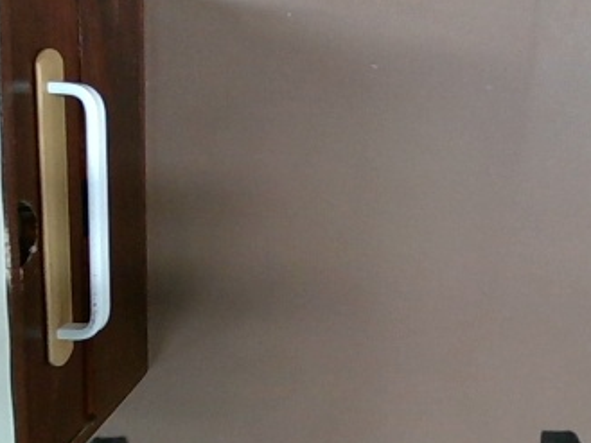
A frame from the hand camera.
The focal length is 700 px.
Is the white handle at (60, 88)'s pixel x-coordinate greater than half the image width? No
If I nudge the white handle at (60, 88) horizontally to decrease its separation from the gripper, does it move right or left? Right
